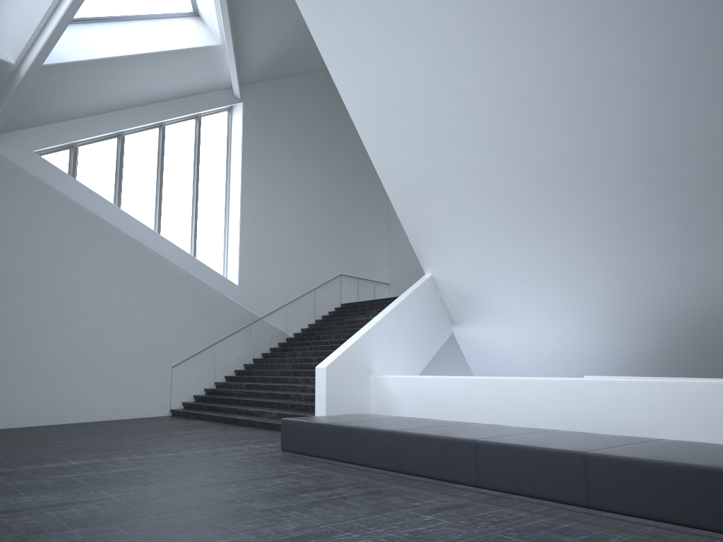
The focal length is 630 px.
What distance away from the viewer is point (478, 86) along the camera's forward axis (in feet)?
34.4

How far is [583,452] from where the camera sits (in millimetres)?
5113

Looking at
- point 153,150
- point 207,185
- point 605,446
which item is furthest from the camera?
point 207,185

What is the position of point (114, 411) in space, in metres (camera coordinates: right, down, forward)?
(-6.00, 3.41, 15.21)

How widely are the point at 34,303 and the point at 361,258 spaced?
42.4 ft

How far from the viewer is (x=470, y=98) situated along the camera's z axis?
10.8 metres

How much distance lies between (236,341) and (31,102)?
27.8ft

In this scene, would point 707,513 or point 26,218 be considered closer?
point 707,513

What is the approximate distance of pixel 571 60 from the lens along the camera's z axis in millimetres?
8919

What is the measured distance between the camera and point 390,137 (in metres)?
13.2

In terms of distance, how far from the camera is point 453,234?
14.5 meters

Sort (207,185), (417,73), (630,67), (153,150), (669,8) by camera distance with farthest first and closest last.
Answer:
(207,185)
(153,150)
(417,73)
(630,67)
(669,8)

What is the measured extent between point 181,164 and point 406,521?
15258mm

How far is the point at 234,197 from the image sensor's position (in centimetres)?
1954

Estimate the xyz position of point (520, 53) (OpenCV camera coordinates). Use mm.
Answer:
(2384, -3266, 9419)

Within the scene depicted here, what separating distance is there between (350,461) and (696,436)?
14.6 feet

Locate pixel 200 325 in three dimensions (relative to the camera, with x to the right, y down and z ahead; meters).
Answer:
(-4.54, 1.54, 17.63)

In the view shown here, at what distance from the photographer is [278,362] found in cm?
1810

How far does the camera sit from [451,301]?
1729cm

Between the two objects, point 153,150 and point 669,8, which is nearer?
point 669,8

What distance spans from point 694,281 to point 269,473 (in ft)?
25.6

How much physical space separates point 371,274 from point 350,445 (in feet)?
58.1

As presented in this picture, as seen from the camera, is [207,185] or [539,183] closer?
[539,183]
